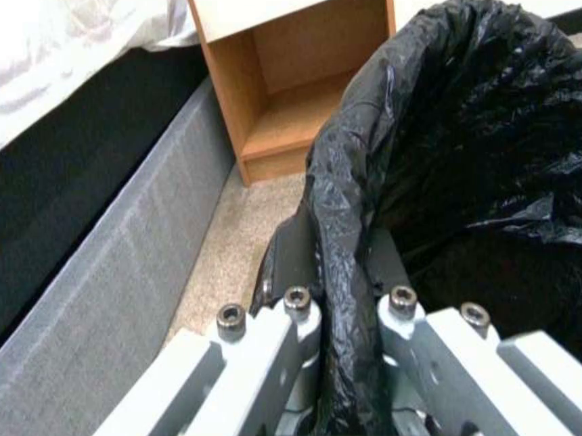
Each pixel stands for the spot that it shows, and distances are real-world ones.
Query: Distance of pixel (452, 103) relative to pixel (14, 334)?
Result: Straight line: 49.6 cm.
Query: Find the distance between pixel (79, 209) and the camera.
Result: About 50.3 cm.
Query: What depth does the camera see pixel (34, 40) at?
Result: Close to 39.8 cm.
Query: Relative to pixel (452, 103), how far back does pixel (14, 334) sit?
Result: by 23.5 cm
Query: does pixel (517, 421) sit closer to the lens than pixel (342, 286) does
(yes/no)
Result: yes
